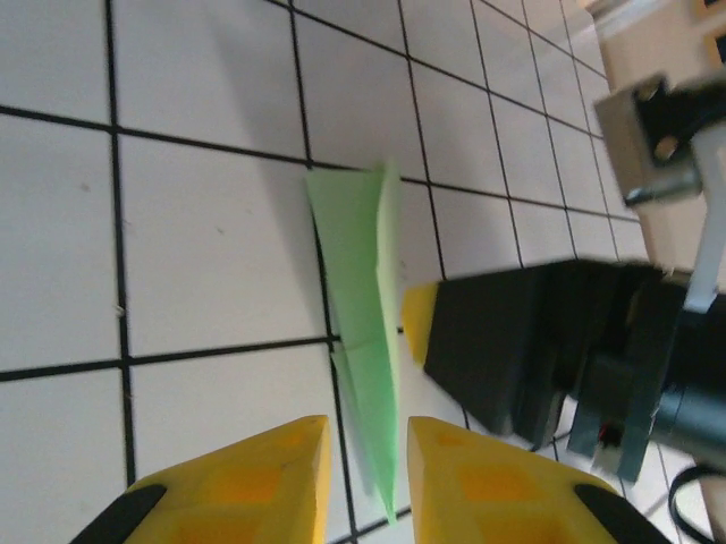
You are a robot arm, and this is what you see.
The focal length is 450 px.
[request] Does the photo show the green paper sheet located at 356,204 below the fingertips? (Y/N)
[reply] N.
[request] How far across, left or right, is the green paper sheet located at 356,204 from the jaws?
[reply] 0.5 cm left.
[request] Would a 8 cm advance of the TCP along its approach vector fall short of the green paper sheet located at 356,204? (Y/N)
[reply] Y.
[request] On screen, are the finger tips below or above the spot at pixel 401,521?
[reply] Above.
